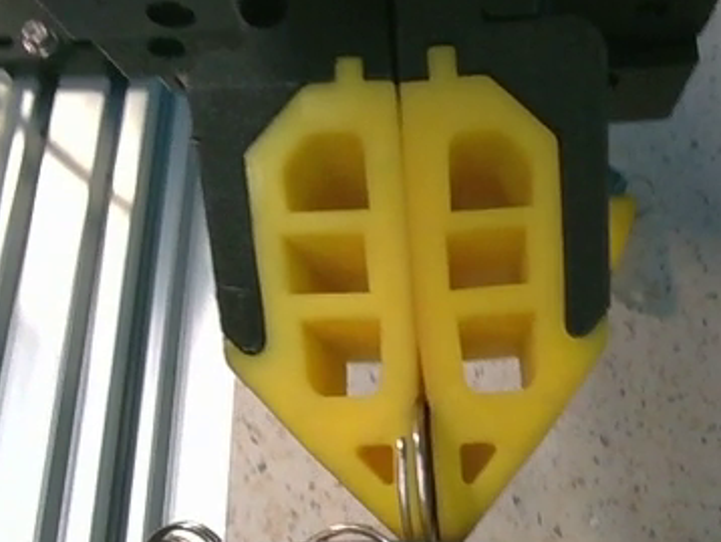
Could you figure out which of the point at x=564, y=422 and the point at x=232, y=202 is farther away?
point at x=564, y=422
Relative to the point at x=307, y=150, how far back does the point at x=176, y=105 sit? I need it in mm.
261
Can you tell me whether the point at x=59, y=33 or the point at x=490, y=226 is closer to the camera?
point at x=490, y=226
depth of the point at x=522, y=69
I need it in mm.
99
